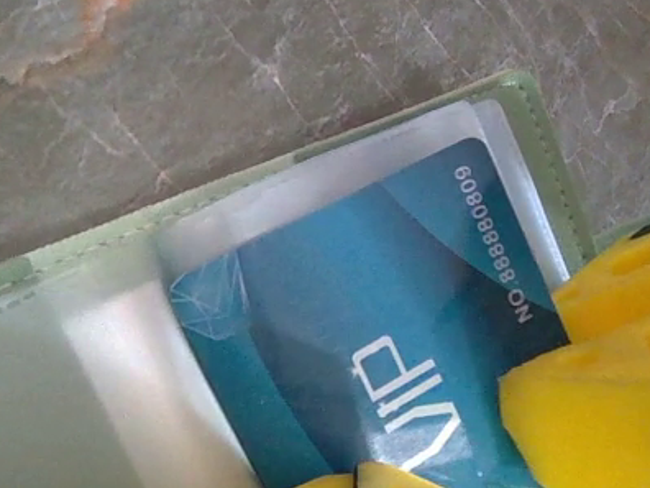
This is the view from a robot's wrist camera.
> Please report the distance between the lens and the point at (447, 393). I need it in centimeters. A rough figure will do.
10 cm
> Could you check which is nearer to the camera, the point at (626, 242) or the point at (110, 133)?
the point at (110, 133)
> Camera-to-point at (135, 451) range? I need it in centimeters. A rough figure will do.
9 cm
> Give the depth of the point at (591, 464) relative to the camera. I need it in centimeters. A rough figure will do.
9 cm
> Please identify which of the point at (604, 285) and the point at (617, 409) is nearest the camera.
the point at (617, 409)
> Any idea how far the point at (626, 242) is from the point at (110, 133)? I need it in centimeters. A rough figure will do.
10 cm
